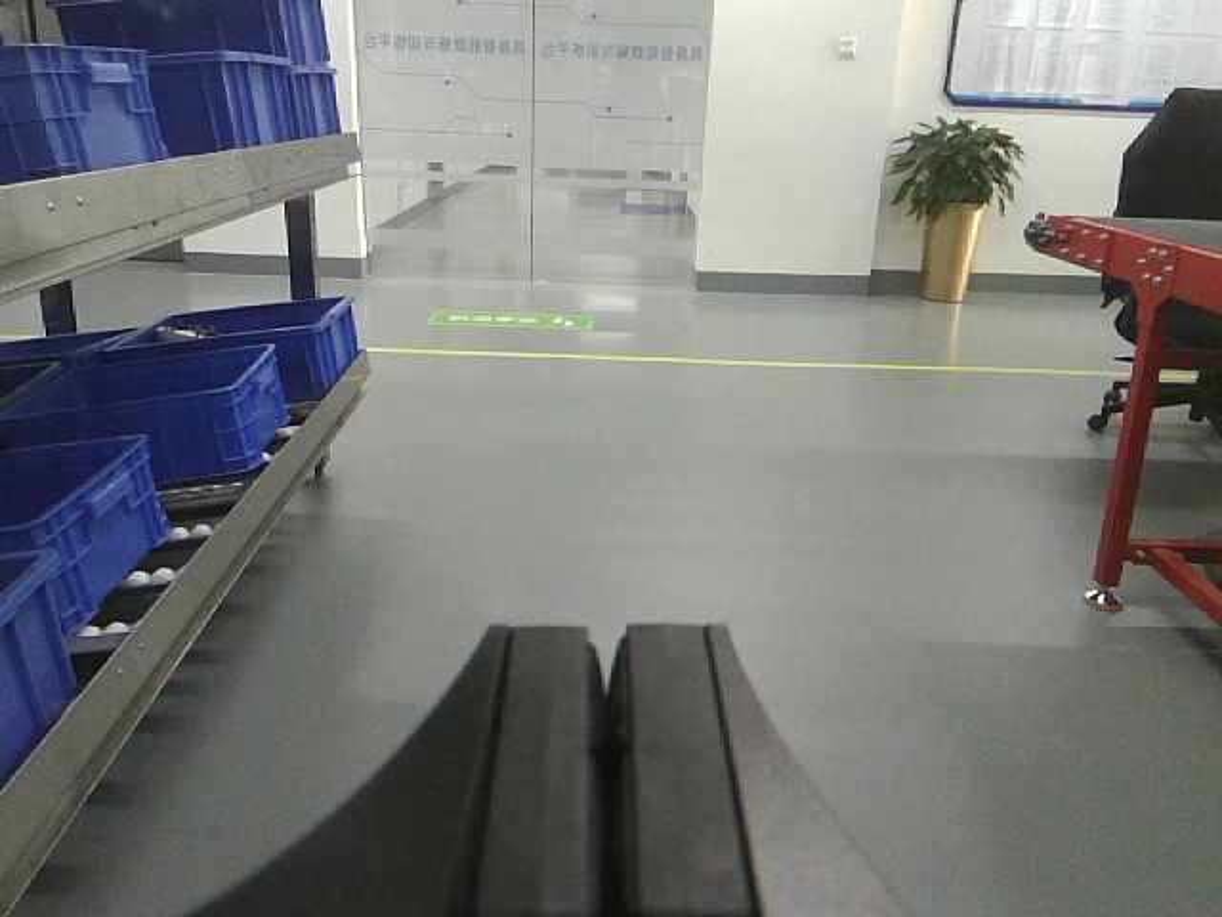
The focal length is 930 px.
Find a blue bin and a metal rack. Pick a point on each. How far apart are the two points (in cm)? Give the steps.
Blue bin: at (35, 667), depth ≈ 99.5 cm
Metal rack: at (86, 220), depth ≈ 100.8 cm
Difference across the image ≈ 47.8 cm
Depth difference = 100.8 - 99.5 = 1.3 cm
Distance = √(difference across the image² + depth difference²) = √(47.8² + 1.3²) = 47.8 cm
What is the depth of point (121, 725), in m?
1.12
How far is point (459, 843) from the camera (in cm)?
8.0
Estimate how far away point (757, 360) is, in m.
3.83
